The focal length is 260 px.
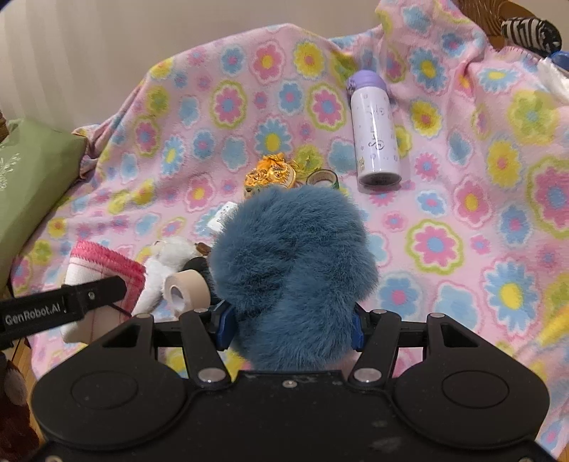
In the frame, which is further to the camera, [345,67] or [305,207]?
[345,67]

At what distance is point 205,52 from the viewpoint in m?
0.358

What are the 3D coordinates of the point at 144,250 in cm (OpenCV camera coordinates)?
(-22.2, 2.4, 35.9)

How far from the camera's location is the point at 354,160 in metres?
0.384

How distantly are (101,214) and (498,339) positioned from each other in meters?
0.622

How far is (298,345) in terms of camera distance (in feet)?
0.336

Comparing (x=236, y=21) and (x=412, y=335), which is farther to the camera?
(x=236, y=21)

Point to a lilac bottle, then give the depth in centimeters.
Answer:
(373, 135), 33.6 centimeters

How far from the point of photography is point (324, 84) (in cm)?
37.0

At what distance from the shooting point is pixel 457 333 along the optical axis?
73mm

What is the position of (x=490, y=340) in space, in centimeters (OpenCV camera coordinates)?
(16.8, 9.0, 16.3)

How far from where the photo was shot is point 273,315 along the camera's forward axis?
110 mm

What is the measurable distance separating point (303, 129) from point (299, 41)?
15.3cm

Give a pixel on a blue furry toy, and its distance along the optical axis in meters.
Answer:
(294, 256), 0.114 meters

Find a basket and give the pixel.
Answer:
[498,21]

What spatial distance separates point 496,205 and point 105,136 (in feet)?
2.316

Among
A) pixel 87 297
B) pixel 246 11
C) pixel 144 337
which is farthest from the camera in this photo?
pixel 246 11

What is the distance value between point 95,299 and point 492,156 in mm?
381

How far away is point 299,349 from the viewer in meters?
0.102

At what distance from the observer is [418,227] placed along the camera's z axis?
0.931 ft
